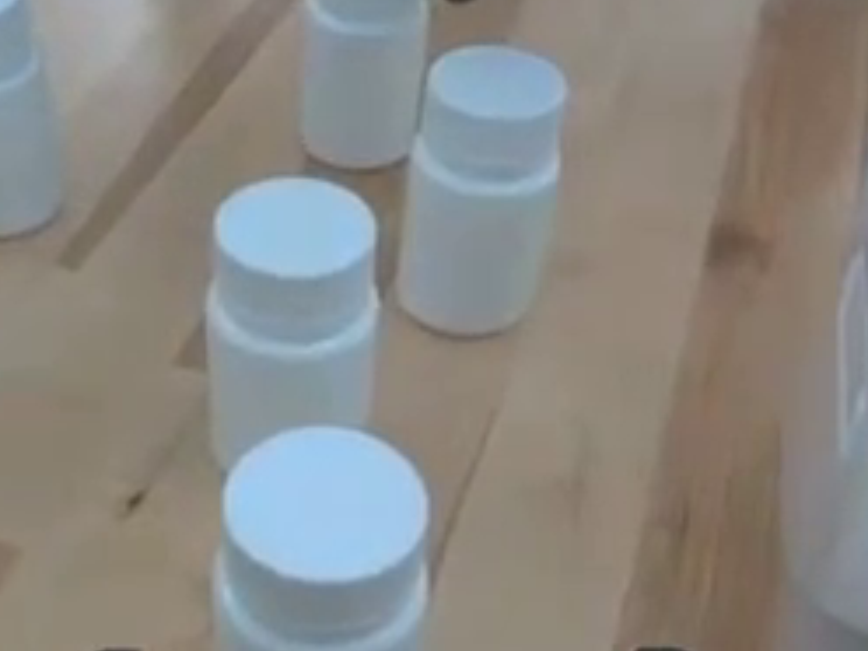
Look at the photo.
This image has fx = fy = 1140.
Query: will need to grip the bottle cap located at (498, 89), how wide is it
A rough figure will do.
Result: 3cm
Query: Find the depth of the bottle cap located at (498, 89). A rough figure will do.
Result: 29cm
